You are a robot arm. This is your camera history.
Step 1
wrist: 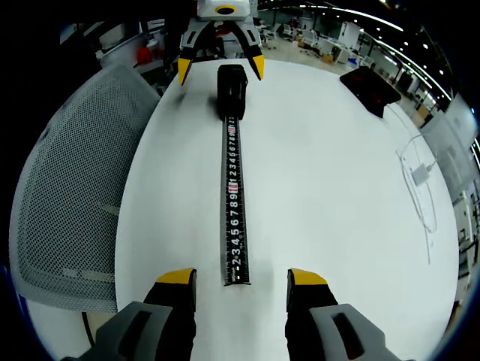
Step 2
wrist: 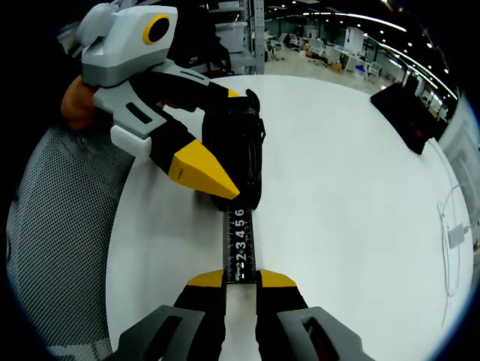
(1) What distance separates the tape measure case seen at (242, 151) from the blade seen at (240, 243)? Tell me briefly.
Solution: Somewhere around 71 mm.
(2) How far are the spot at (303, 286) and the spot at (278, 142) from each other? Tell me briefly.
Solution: Around 165 mm.
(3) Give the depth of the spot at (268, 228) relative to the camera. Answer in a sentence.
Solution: I'd say 142 mm.
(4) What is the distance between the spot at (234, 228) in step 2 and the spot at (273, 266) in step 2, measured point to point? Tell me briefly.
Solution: Best guess: 49 mm.
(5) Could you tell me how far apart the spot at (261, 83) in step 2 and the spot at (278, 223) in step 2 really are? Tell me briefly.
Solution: Roughly 348 mm.
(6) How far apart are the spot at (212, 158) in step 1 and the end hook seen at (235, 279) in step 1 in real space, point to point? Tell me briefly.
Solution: 149 mm
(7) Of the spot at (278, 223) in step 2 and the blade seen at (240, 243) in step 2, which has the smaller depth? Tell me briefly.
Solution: The blade seen at (240, 243) in step 2, I think.
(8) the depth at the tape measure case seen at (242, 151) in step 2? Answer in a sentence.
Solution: I'd say 117 mm.
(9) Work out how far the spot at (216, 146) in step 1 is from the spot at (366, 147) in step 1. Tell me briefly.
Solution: Looks like 274 mm.
